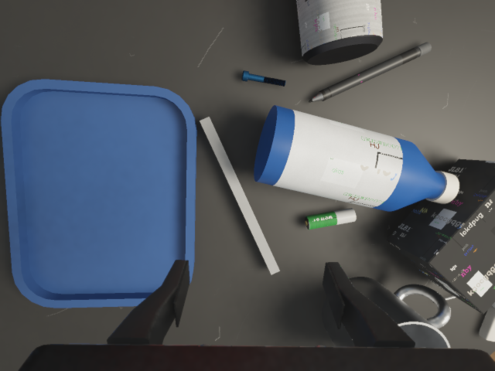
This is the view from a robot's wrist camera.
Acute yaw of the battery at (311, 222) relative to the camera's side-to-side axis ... 8 degrees
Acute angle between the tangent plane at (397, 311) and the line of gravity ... 0 degrees
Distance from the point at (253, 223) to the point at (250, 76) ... 5 in
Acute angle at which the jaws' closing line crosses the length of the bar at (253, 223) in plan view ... 65 degrees
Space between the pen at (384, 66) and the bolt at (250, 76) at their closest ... 1 in
